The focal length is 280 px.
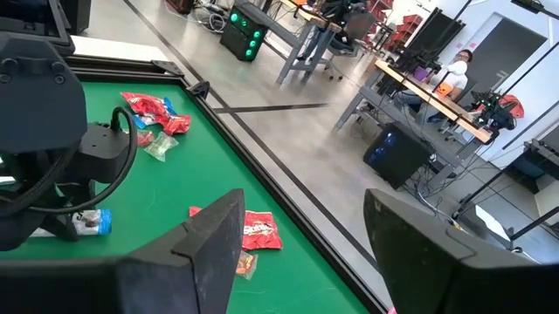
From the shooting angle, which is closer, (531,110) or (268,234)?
(268,234)

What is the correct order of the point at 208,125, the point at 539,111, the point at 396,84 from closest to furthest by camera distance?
the point at 208,125 → the point at 396,84 → the point at 539,111

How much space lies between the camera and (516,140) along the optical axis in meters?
3.86

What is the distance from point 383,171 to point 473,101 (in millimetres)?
1285

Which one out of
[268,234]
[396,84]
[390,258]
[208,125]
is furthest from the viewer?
[396,84]

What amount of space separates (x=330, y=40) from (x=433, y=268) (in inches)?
153.49

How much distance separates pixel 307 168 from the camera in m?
2.28

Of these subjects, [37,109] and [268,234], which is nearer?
[37,109]

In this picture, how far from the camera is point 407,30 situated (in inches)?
181.47

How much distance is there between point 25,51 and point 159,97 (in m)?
0.45

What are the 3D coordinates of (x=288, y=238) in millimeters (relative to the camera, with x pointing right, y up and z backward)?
(18, -141, -480)

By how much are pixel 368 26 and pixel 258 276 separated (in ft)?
14.08

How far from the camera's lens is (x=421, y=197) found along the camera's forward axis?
110.93 inches

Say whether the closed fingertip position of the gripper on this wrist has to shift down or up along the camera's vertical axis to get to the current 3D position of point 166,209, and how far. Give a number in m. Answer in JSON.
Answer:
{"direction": "down", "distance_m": 0.061}

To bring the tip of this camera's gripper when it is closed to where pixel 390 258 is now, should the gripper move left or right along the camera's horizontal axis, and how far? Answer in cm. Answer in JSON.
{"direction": "right", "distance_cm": 2.4}

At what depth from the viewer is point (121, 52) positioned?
658 mm

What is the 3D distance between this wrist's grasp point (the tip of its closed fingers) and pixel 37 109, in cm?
19.4

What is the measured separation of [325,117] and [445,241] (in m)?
3.25

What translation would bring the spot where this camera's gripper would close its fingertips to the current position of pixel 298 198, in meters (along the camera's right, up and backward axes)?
(0.129, -0.278, -1.846)

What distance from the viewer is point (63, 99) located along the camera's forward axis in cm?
19.7

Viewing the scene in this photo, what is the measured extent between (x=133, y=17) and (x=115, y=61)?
2.85 meters

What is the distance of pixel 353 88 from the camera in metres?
4.64

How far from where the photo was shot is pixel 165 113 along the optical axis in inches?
21.53

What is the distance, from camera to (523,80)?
12.107ft

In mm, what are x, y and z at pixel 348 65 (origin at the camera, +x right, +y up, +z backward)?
(1314, 1659, -5235)

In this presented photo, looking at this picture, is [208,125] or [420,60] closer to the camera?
[208,125]

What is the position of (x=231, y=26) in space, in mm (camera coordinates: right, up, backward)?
(-552, 1517, -3323)
